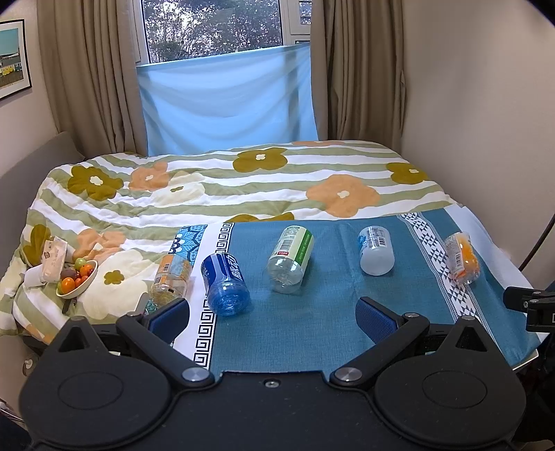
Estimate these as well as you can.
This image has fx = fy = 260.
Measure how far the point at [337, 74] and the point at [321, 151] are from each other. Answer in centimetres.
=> 54.5 centimetres.
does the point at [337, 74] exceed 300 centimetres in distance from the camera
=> No.
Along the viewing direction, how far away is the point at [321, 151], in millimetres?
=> 1276 millimetres.
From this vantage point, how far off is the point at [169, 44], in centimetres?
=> 118.6 centimetres.
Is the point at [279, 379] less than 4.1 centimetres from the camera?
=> No.
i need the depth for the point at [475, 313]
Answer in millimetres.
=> 346 millimetres.
